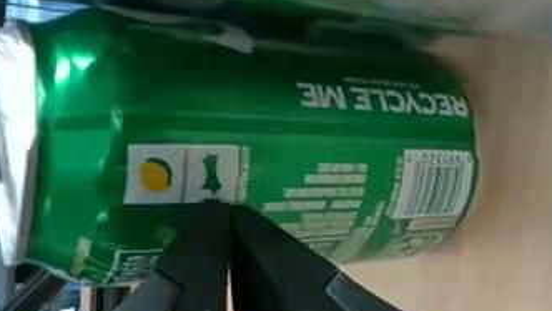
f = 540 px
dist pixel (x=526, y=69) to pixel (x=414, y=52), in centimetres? 3 cm
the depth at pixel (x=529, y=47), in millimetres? 152 mm
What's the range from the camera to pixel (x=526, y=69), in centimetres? 15 cm
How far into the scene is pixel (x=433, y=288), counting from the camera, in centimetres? 18 cm
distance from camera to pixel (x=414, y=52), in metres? 0.16 m
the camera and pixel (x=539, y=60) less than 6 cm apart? nope
